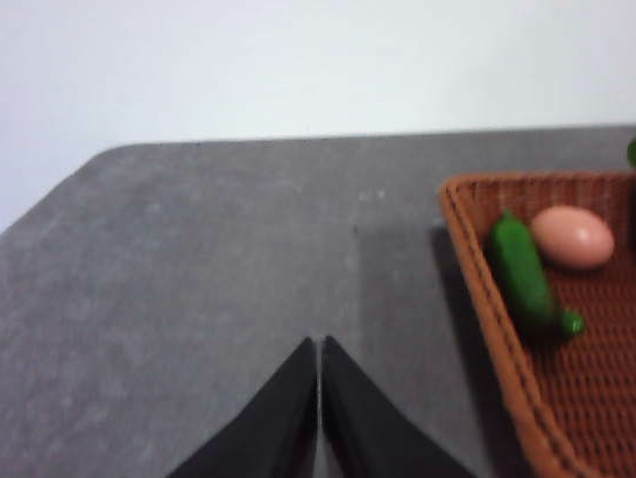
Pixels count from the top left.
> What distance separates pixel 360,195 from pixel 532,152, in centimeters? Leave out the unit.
24.5
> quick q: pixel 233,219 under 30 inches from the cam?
yes
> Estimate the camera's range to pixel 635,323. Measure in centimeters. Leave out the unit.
33.9
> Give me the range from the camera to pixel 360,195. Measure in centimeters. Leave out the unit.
56.2
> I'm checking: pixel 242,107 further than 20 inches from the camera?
yes
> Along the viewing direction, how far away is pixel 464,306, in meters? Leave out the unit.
0.383
